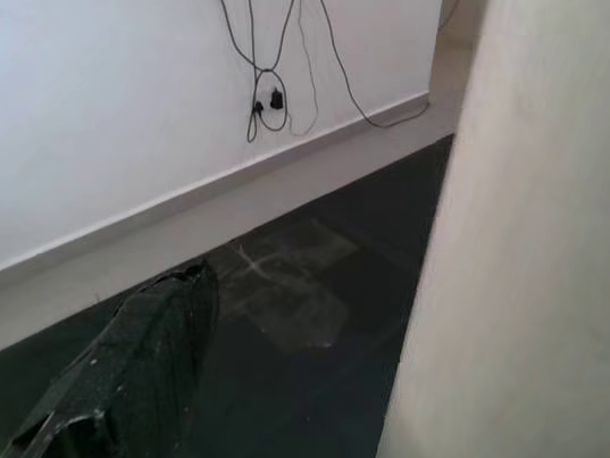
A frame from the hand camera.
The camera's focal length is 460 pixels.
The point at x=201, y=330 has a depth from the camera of 9cm.
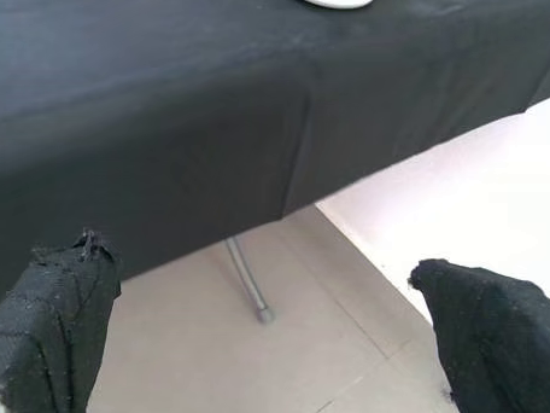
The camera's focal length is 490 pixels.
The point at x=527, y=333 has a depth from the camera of 7cm.
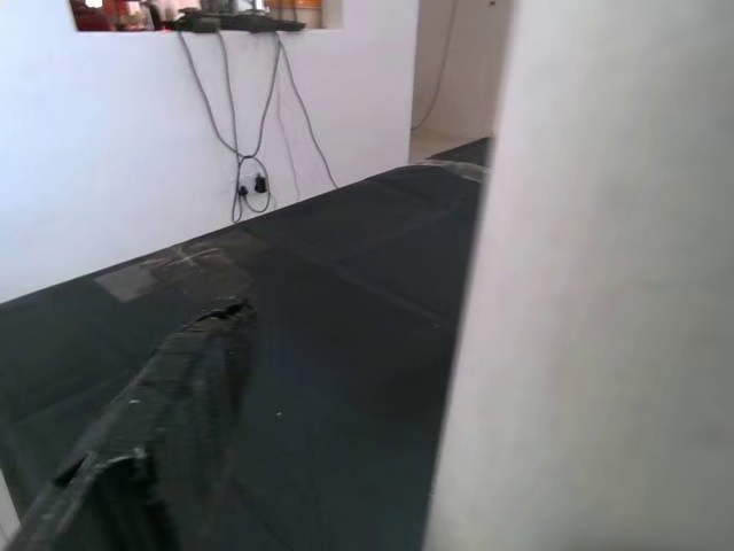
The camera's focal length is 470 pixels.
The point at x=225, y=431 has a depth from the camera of 8cm.
